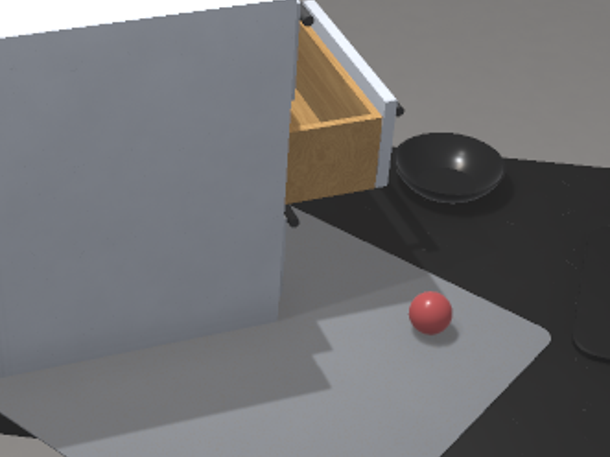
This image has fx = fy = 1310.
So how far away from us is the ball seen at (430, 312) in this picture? Its depth is about 1.28 m.
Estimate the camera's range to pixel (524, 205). I'd say 1.50 m.
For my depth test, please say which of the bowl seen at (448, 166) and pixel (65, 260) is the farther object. The bowl seen at (448, 166).
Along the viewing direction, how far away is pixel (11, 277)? 1.16 m from the camera.
